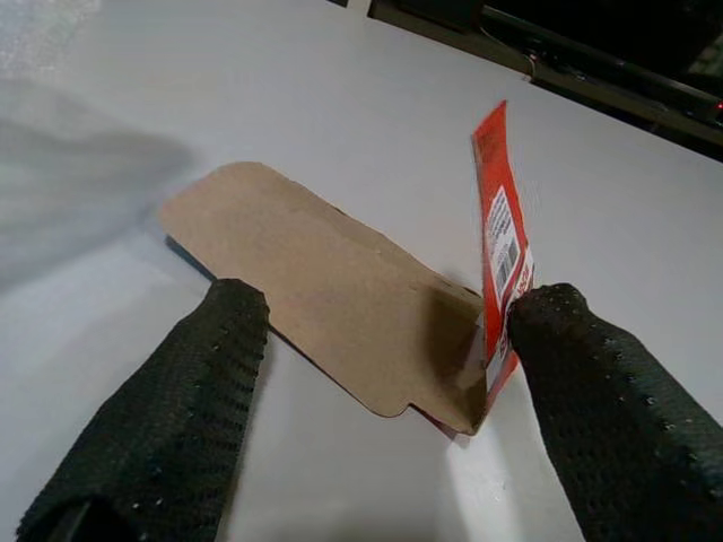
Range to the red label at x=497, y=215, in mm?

112 millimeters

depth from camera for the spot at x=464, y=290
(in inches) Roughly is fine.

6 inches

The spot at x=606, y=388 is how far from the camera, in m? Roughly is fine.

0.07 meters

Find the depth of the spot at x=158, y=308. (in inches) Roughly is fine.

4 inches

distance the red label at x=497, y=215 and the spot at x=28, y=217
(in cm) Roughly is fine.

12 centimeters

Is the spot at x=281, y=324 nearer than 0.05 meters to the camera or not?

No

